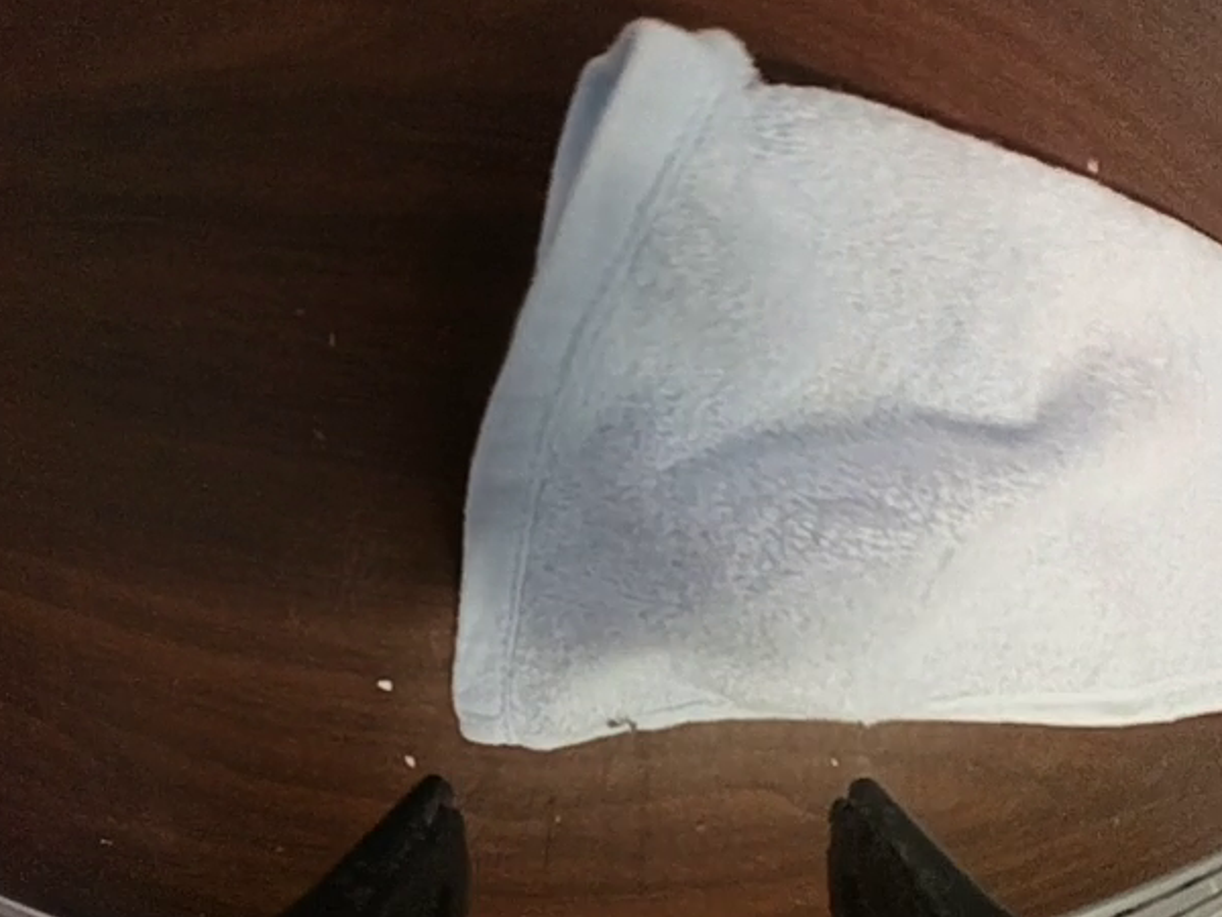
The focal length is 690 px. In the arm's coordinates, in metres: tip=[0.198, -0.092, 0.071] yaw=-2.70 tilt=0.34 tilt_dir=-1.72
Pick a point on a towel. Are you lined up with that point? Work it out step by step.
Towel: pixel (878, 424)
Going straight down, the gripper lands at: (598, 660)
Gap right in the picture: about 0.065 m
Gap up in the picture: about 0.052 m
Picture right, in the arm's axes = (cos(yaw), sin(yaw)) = (cos(-2.70), sin(-2.70)) = (-0.904, -0.427)
Picture up, in the arm's axes = (-sin(yaw), cos(yaw)) = (0.427, -0.904)
Move = gap right * picture right + gap up * picture up = 0.065 * (-0.904, -0.427) + 0.052 * (0.427, -0.904) = (-0.037, -0.075) m
New position = tip + move = (0.198, -0.092) + (-0.037, -0.075) = (0.161, -0.167) m
Distance to move = sqrt((-0.037)^2 + (-0.075)^2) = 0.084 m
Lined up (within 0.02 m)? 0.084 >= 0.02, so no
